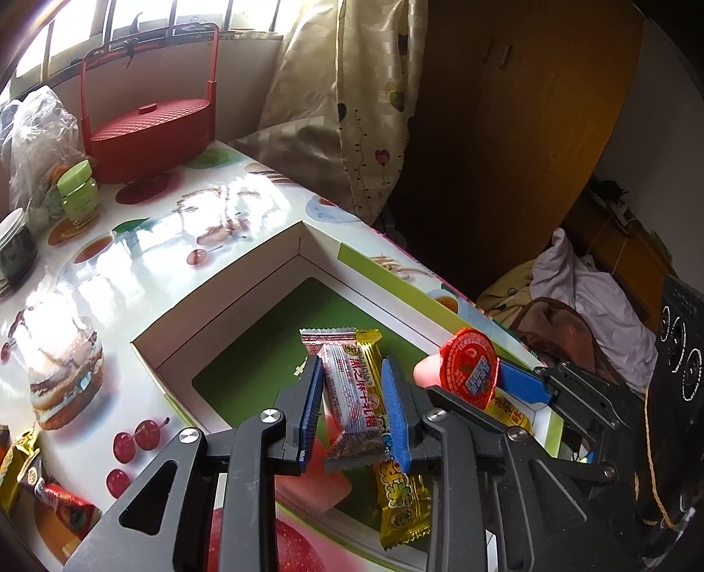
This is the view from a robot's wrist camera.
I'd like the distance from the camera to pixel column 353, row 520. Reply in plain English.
Pixel column 353, row 520 sits about 10.8 centimeters away.

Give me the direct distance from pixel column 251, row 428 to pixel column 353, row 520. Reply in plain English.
Around 9.4 centimeters.

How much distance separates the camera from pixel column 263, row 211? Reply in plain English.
25.2 centimeters from the camera.

